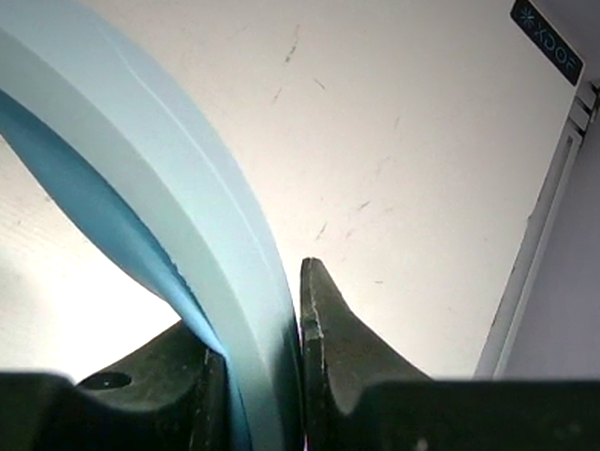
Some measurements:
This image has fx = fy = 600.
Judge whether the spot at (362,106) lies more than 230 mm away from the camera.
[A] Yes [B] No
A
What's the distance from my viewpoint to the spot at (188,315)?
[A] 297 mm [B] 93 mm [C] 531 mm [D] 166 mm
B
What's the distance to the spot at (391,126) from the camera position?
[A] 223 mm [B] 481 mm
B
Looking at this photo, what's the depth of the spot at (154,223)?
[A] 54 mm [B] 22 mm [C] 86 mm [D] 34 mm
C
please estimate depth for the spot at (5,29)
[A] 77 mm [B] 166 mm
A
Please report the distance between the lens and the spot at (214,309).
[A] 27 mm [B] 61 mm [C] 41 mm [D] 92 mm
D
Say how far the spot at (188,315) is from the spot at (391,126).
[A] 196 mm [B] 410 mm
B
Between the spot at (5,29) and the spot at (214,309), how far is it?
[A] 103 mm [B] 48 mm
B
